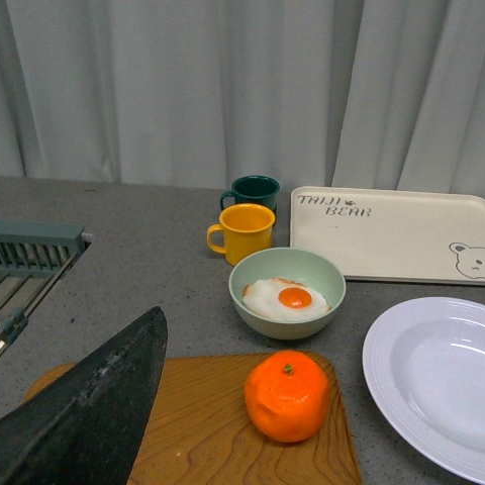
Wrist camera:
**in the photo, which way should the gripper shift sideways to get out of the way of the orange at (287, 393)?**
right

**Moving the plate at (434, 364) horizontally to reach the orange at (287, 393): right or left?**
left

